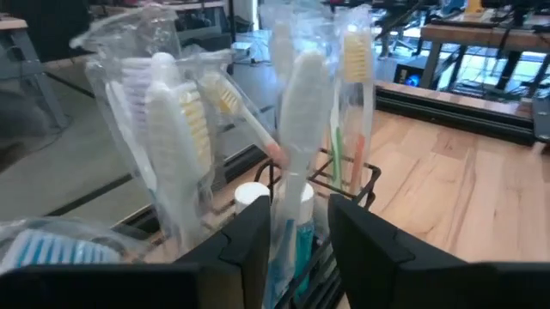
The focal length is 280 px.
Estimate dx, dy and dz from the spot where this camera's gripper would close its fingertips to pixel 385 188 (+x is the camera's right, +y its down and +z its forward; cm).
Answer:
(12.2, 1.9, 22.9)

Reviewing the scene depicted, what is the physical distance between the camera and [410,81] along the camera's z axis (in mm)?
2027

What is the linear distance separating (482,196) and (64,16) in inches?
190.39

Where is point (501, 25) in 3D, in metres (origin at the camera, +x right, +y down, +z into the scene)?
(1.086, -0.638, 1.329)

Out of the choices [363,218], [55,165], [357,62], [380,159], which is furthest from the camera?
[55,165]

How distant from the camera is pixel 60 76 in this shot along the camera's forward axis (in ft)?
11.72

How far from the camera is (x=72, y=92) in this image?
124.58 inches

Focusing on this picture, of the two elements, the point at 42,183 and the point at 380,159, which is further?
the point at 42,183

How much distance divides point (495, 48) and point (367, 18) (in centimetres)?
156.2

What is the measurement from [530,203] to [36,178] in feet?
7.77

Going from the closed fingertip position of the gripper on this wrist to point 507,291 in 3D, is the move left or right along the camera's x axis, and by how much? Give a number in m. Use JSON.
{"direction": "right", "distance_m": 0.020}

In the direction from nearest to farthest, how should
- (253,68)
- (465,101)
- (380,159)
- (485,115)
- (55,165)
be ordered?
1. (380,159)
2. (485,115)
3. (465,101)
4. (55,165)
5. (253,68)

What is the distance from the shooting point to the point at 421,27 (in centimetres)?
147.0

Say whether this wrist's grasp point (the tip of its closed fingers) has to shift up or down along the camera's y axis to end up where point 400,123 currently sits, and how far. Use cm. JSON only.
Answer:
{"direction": "up", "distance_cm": 7.9}

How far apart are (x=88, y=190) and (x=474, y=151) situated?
1.94m

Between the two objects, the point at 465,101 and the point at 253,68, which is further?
the point at 253,68

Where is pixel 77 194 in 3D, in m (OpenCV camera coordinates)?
(-1.196, 0.225, 1.655)

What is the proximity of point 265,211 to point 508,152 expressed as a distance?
1.534 feet

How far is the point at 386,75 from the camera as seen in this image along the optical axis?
3187mm

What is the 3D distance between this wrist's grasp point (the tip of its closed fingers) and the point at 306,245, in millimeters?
83

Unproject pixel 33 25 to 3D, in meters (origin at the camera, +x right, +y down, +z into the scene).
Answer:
(-3.007, -1.634, 3.412)

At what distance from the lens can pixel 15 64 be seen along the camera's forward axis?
2.11m

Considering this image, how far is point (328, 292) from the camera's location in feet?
0.71

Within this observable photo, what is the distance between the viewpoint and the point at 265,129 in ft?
0.62

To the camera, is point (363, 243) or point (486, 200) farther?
point (486, 200)

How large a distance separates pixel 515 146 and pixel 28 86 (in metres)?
3.17

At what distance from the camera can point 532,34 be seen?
47.90 inches
